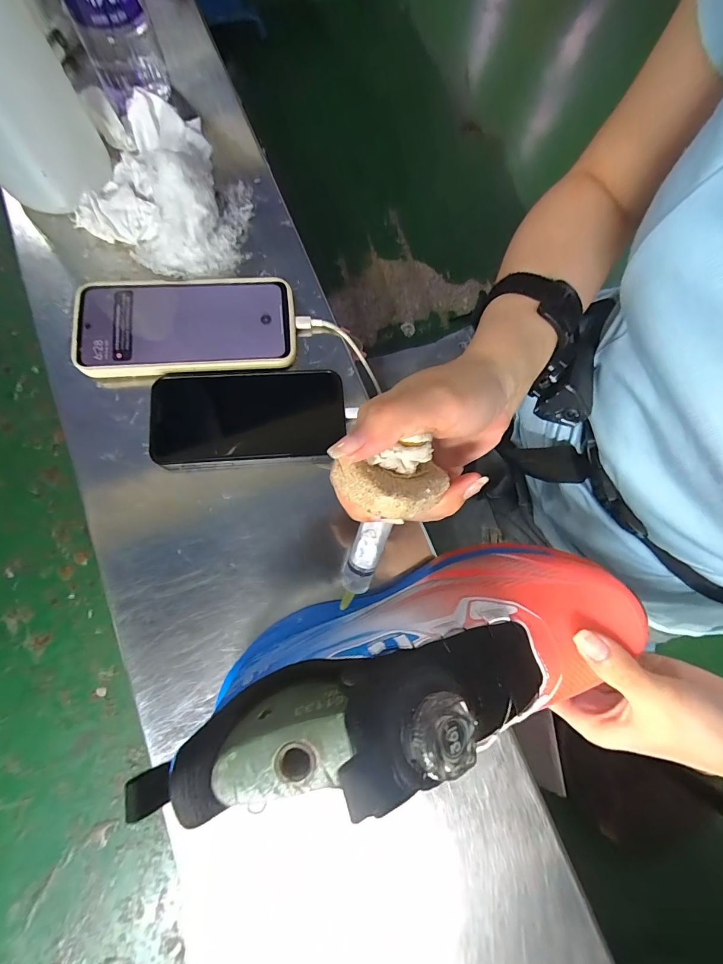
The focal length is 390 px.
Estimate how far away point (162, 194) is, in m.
0.303
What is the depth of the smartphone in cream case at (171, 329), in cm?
31.8
